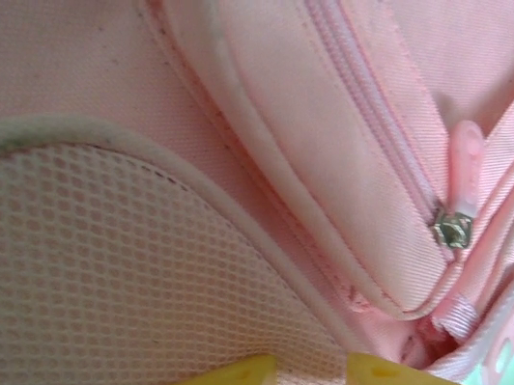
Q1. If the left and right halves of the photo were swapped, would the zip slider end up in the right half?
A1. No

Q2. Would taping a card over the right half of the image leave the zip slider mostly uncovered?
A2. No

